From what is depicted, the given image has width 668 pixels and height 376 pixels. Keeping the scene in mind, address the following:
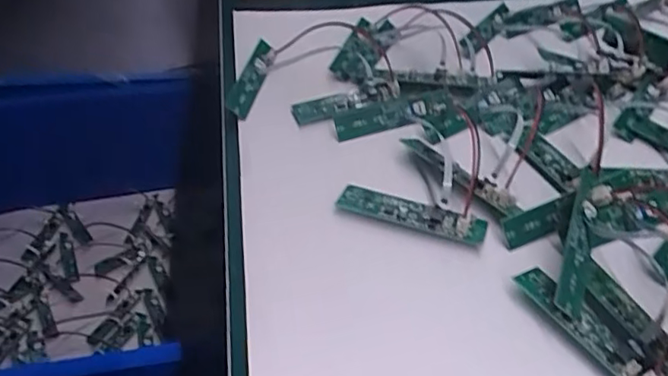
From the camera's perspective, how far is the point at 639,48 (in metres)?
0.436

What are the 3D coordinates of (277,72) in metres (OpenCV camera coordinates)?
(-0.041, -0.084, 0.418)

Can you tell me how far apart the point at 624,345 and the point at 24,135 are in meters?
0.874

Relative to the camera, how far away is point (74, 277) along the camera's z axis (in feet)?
2.443

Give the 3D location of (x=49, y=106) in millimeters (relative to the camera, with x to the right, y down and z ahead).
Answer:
(-402, -115, 818)

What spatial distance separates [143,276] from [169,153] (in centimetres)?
26.1

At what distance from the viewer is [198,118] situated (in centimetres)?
85.5

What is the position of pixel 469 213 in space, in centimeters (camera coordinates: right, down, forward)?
(7.3, 1.3, 30.8)

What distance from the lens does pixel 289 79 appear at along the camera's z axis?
41.3cm

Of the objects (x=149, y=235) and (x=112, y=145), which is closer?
(x=149, y=235)

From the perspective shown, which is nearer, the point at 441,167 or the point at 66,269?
the point at 441,167

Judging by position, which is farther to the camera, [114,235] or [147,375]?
[114,235]

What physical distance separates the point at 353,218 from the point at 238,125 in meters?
0.112

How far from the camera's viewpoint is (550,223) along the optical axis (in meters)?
0.310

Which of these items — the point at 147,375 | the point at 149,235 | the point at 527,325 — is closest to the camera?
the point at 527,325

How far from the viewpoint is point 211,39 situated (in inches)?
32.18

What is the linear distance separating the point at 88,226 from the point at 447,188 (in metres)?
0.625

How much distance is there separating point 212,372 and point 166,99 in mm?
455

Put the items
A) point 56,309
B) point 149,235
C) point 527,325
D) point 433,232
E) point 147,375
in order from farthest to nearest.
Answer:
point 149,235
point 56,309
point 147,375
point 433,232
point 527,325

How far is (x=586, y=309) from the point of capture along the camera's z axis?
0.876 feet

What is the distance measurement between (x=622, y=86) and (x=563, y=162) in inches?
3.95

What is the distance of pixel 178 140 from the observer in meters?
0.904

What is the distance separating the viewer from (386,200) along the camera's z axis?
32.6 centimetres
